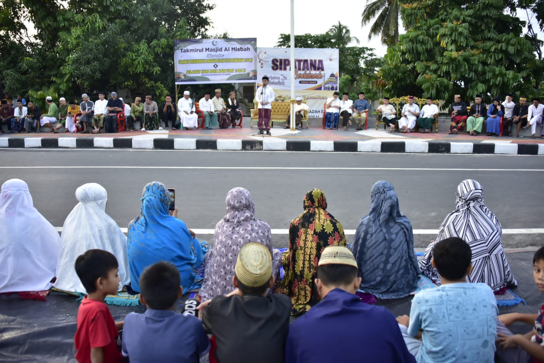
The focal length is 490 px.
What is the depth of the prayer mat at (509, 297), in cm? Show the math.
Edges: (497, 304), (526, 302)
Actual span ≈ 23.0 cm
Span in pixels = √((526 − 497)² + (304 − 302)²) = 29 px
Distance from the camera = focal length × actual span ÷ span in pixels = 490 × 23.0 ÷ 29 = 388.6 cm
